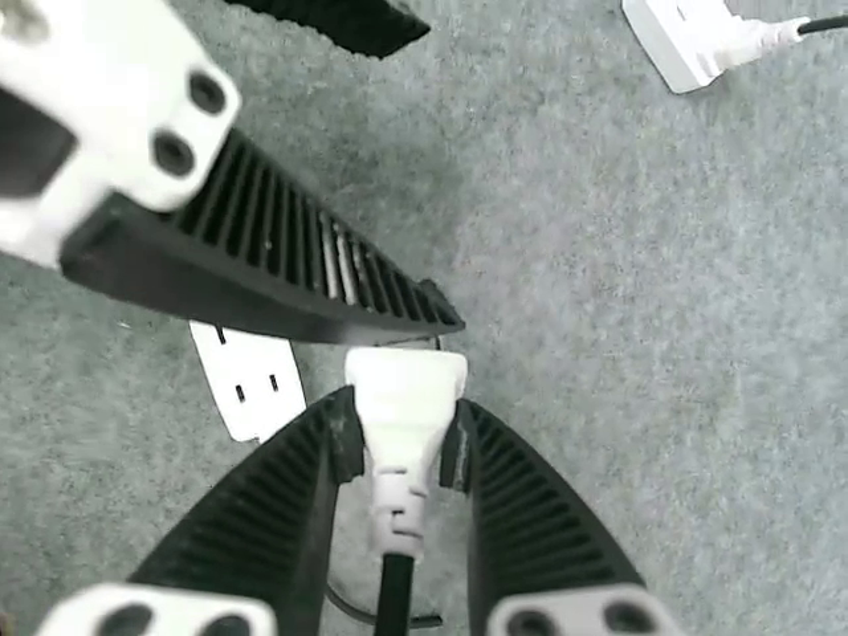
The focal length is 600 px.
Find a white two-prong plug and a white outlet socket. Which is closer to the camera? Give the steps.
White two-prong plug: pixel (400, 404), depth ≈ 11.4 cm
White outlet socket: pixel (245, 378), depth ≈ 20.7 cm
Depths: 11.4 < 20.7
Closer to the camera: white two-prong plug
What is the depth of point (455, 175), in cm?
24.1
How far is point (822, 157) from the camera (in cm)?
30.4
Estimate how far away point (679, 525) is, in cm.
31.1
